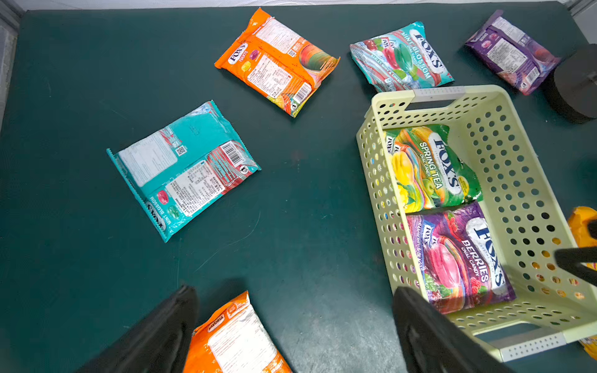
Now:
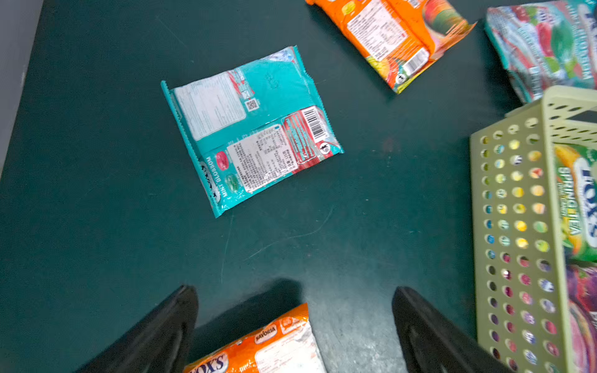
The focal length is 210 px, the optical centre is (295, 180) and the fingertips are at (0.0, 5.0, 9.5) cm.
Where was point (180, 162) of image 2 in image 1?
[129, 206]
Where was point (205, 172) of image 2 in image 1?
[150, 209]
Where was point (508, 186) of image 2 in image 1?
[375, 165]
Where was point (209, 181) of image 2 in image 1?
[155, 215]
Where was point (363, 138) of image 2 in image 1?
[275, 155]
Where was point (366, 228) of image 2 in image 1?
[289, 222]
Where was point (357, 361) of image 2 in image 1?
[299, 329]
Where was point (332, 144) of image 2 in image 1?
[250, 165]
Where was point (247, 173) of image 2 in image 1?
[184, 202]
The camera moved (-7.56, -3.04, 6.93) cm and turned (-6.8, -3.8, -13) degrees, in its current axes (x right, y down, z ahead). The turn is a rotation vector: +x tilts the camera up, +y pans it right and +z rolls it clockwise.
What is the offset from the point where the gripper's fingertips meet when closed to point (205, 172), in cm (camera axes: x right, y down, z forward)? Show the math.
In image 1: (150, 209)
Lens distortion: small
Corrected for the turn = (150, 209) rotated by (6.8, 3.8, 13) degrees = (170, 153)
Disparity in x = 170 - 205 = -35 px
Pixels from centre = 170 - 295 = -125 px
Depth = (focal length * move right - pixels from centre * move ahead) / disparity = (210 * (-7.56) - (-125) * 6.93) / (-35) = (-1587.6 - (-866.25)) / (-35) = -721.35 / (-35) = 20.6 cm
Right of the camera = (x - centre x) * depth / focal length = (205 - 295) * 20.6 / 210 = -8.8 cm
Down from the camera = (y - centre y) * depth / focal length = (172 - 180) * 20.6 / 210 = -0.8 cm
From the fingertips = (right, down, depth) - fingertips = (-8.8, -0.8, 20.6) - (0.0, 5.0, 9.5) = (-8.8, -5.8, 11.1) cm
Would the fingertips close on that exact spot? no
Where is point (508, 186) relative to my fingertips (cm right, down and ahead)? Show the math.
In image 1: (375, 165)
Lens distortion: small
Corrected for the turn = (375, 165) rotated by (6.8, 3.8, 13) degrees = (397, 160)
Disparity in x = 397 - 508 = -111 px
Pixels from centre = 397 - 295 = 102 px
Depth = (focal length * move right - pixels from centre * move ahead) / disparity = (210 * (-7.56) - 102 * 6.93) / (-111) = (-1587.6 - 706.86) / (-111) = -2294.46 / (-111) = 20.7 cm
Right of the camera ≈ 21.2 cm
Down from the camera ≈ 0.6 cm
From the fingertips = (right, down, depth) - fingertips = (21.2, 0.6, 20.7) - (0.0, 5.0, 9.5) = (21.2, -4.4, 11.2) cm
Would the fingertips close on that exact spot? no
